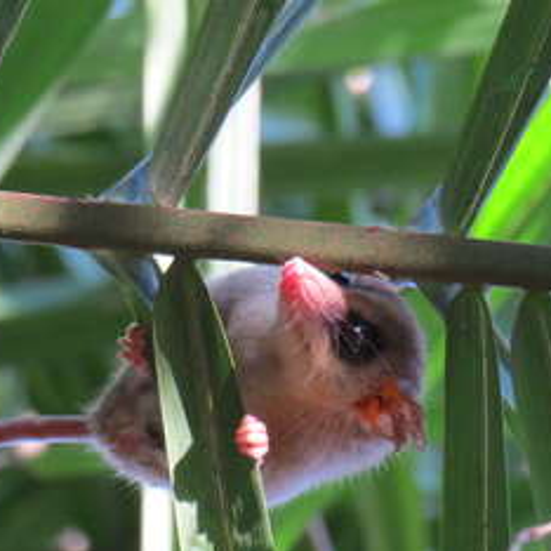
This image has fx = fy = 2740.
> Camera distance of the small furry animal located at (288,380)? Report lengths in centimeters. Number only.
76.5
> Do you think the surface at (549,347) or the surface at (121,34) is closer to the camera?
surface at (549,347)
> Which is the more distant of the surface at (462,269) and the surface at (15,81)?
surface at (15,81)
